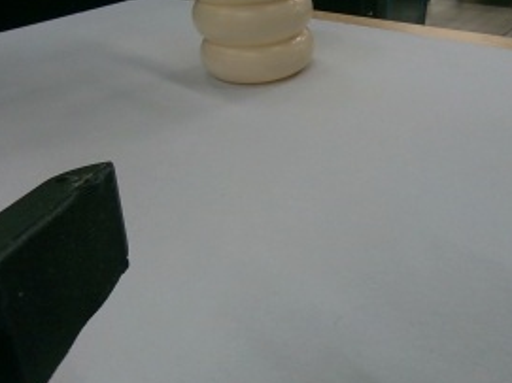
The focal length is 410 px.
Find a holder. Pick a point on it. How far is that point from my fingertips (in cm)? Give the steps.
Where the fingertips would meet: pixel (330, 206), depth ≈ 11.2 cm
Holder: pixel (248, 16), depth ≈ 31.7 cm
Forward = object depth − fingertip depth = 31.7 − 11.2 = 20.5 cm
Right of the fingertips ≈ -4.7 cm
Down from the fingertips ≈ -13.6 cm
Total distance = √(forward² + right² + down²) = √(20.5² + (-4.7)² + (-13.6)²) = 25.0 cm
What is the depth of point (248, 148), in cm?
27.0
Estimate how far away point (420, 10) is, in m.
2.027
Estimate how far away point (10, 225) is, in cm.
6.4
